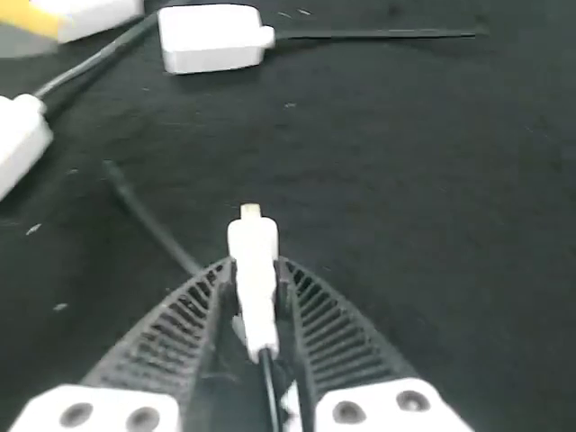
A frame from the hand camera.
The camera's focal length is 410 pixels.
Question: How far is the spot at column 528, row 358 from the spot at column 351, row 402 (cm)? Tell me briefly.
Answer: Looks like 14.4 centimeters.

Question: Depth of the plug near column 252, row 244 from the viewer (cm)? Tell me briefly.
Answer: Looks like 12.8 centimeters.

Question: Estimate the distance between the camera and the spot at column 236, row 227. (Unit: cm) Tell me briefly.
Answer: Approximately 13.1 centimeters.

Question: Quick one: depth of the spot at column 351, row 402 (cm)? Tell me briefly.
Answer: Somewhere near 7.5 centimeters.

